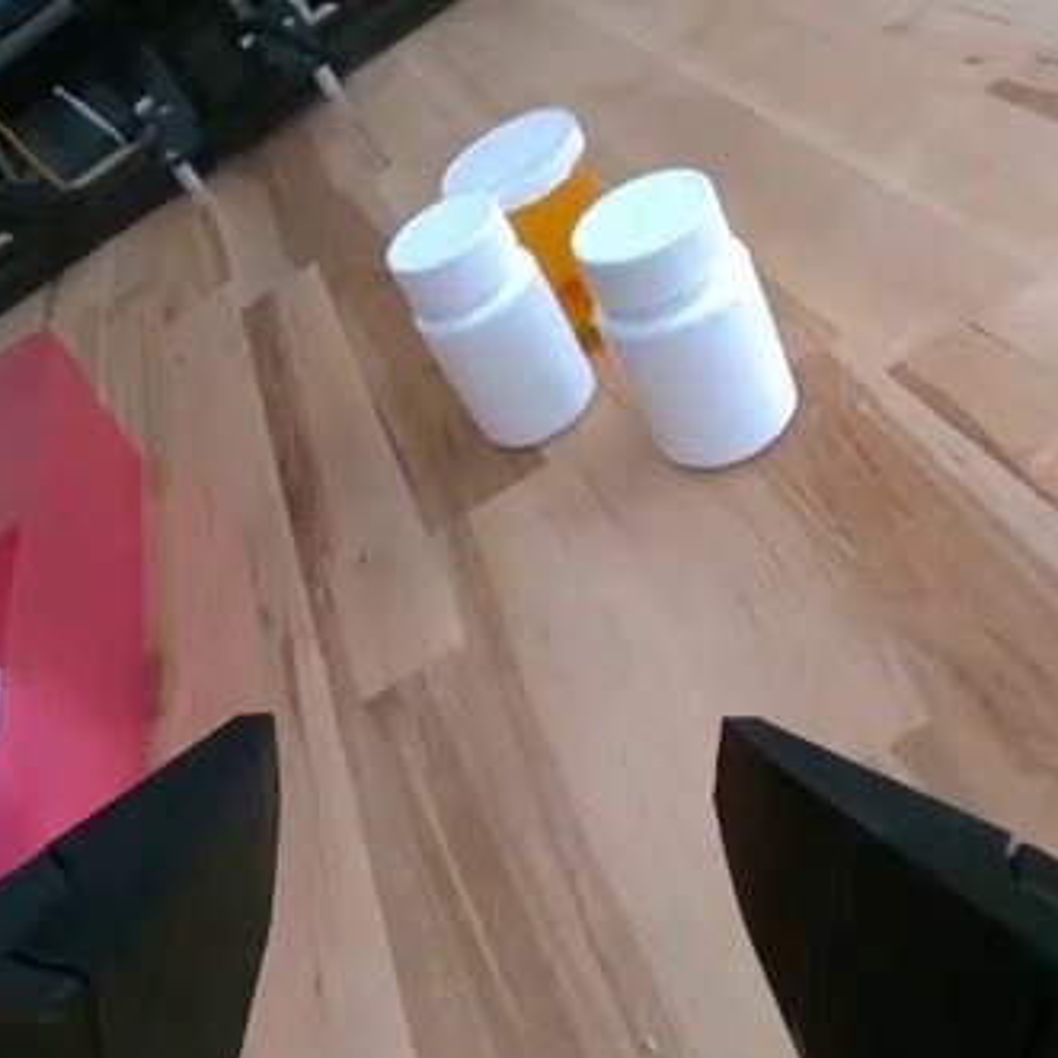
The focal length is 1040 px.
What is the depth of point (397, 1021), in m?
0.225
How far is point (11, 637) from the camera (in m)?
0.281
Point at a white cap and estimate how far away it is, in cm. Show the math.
Position in the image: (513, 164)
Edge pixels: (470, 194), (576, 123)
Apparent size = sqrt((576 - 470)^2 + (194 - 123)^2) = 128 px
Actual size: about 3.7 cm
Depth = focal length * actual size / apparent size = 1040 * 3.7 / 128 = 30.1 cm
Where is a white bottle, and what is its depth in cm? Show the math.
Position in the image: (484, 308)
Edge pixels: (431, 210), (552, 435)
Apparent size = sqrt((552 - 431)^2 + (435 - 210)^2) = 255 px
Actual size: about 7.7 cm
Depth = focal length * actual size / apparent size = 1040 * 7.7 / 255 = 31.4 cm
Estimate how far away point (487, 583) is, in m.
0.300
